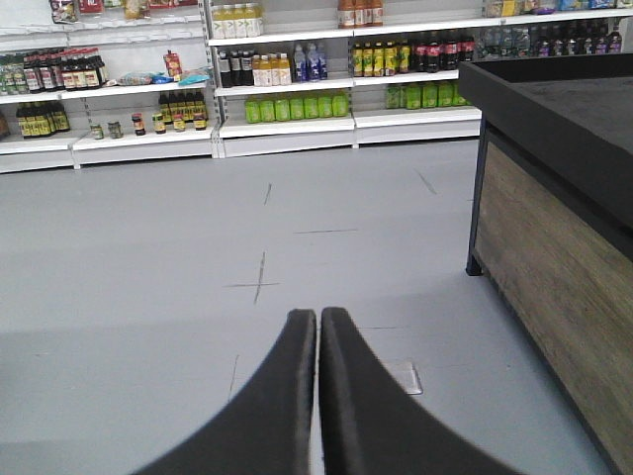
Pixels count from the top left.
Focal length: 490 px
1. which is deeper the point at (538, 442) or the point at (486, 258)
The point at (486, 258).
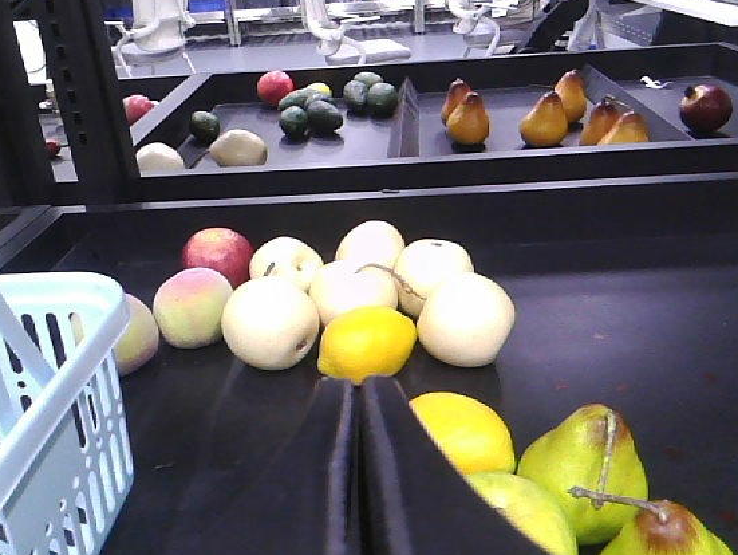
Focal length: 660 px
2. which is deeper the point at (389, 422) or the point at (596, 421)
The point at (596, 421).
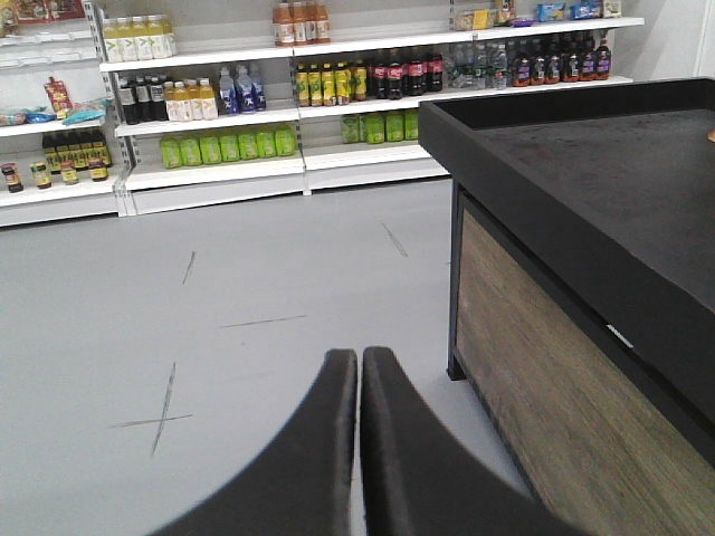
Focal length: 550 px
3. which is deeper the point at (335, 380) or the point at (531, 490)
The point at (531, 490).
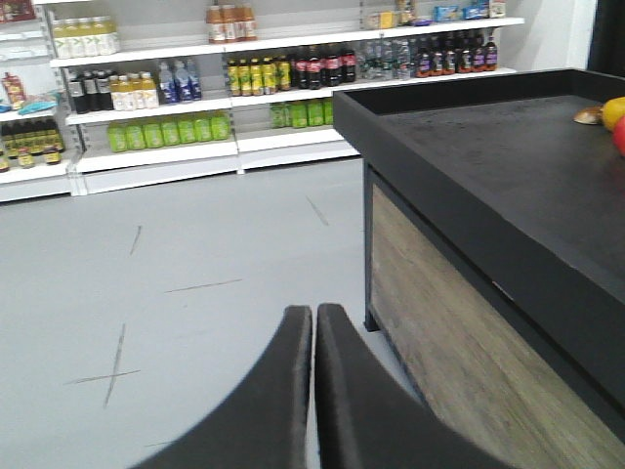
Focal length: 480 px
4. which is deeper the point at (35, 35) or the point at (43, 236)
The point at (35, 35).
